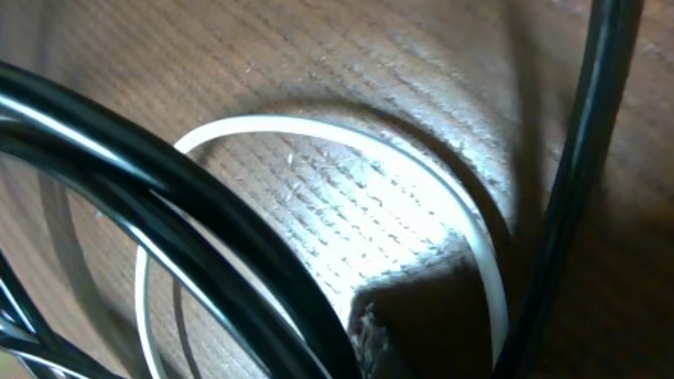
please estimate depth for the surface at (67,356)
Report lengths in millimeters. Digits only.
=> 149
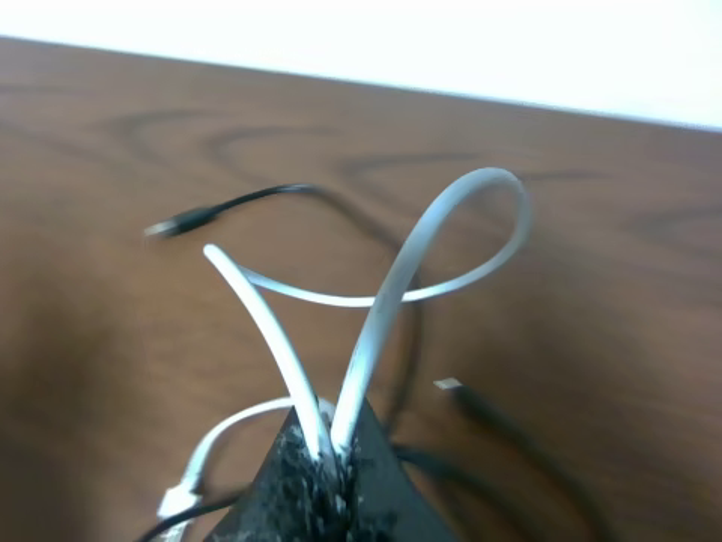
please estimate depth for the surface at (319,82)
Report lengths in millimeters. Digits only.
=> 440
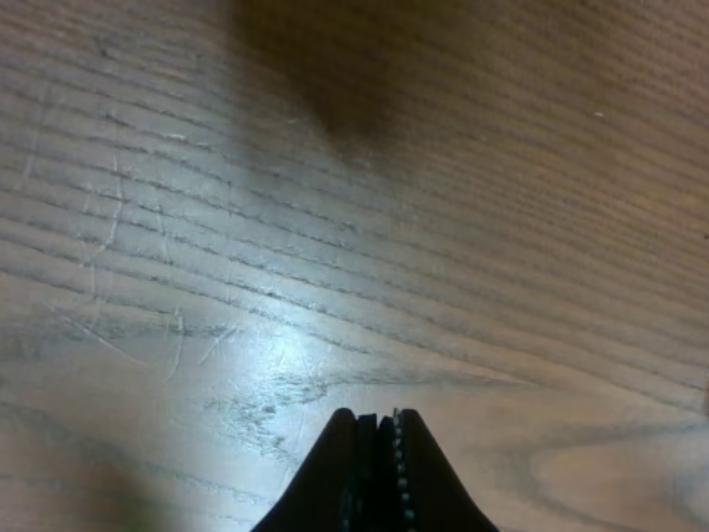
please estimate depth for the surface at (61,488)
Report lengths in millimeters. Digits only.
=> 175
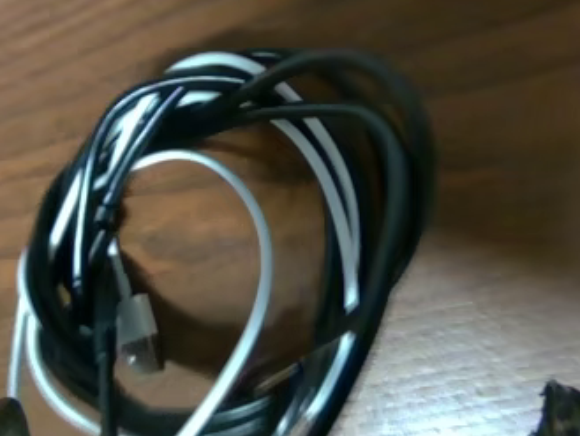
please estimate depth for the surface at (573,203)
Report lengths in millimeters. Digits only.
=> 142
